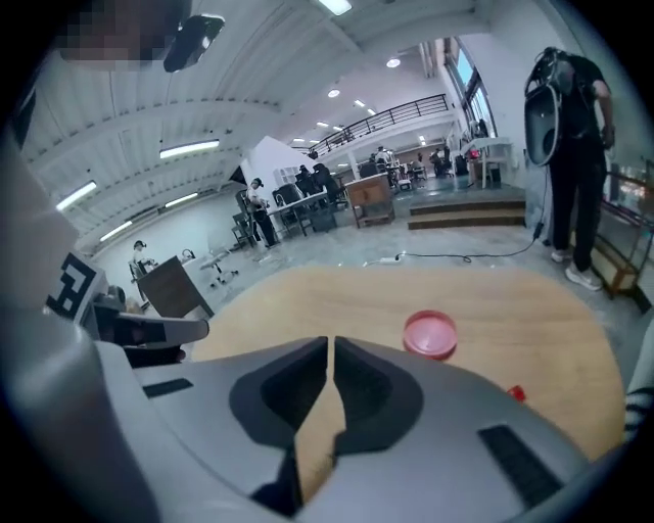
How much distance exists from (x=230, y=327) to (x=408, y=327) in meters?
0.464

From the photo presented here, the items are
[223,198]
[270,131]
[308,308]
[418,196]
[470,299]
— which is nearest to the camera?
[470,299]

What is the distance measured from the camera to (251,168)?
3521 mm

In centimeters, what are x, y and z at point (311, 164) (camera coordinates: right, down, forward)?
(-70.7, -342.1, 486.4)

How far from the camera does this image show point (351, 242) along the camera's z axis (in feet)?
6.775

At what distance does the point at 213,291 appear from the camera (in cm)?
211.1

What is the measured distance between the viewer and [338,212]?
3.052 metres

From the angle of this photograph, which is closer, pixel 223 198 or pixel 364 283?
pixel 364 283

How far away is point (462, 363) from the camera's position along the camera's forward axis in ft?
0.485

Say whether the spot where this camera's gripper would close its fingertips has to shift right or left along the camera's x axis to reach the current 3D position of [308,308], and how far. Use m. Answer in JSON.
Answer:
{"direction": "left", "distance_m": 0.050}

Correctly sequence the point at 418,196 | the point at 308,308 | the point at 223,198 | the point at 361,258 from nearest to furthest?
1. the point at 308,308
2. the point at 361,258
3. the point at 418,196
4. the point at 223,198

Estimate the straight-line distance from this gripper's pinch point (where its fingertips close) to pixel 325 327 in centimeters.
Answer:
20.8

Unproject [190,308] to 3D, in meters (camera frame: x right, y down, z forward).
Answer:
(-1.404, 0.462, 1.196)

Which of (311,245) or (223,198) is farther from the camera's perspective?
(223,198)

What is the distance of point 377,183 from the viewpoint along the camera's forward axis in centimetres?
201.2

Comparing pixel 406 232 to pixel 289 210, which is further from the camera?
pixel 289 210

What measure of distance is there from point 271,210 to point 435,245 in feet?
13.034

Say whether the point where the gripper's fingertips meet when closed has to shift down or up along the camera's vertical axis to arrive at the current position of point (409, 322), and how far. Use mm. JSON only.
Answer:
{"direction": "down", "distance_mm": 48}

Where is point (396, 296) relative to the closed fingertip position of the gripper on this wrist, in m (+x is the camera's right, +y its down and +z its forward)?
(0.144, 0.018, 0.201)

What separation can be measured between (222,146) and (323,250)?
3654mm

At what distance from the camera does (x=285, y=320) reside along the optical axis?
1.168ft

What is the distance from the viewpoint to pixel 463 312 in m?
0.211

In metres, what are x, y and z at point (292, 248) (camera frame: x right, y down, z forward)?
(-0.696, -0.252, 2.735)

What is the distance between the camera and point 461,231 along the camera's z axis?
1.370 meters

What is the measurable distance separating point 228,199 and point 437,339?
261.38 inches

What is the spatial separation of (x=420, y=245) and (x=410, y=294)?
4.405 feet

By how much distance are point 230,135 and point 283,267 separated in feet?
10.648
